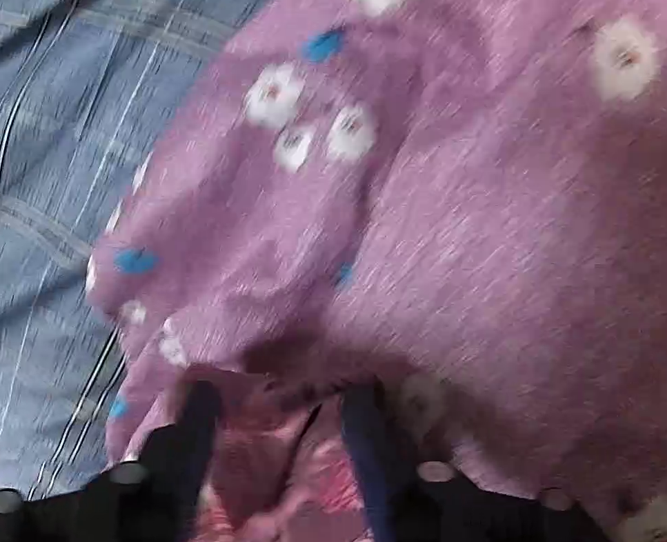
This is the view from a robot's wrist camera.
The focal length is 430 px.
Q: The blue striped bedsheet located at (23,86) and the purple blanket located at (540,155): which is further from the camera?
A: blue striped bedsheet
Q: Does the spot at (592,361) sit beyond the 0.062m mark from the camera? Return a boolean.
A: True
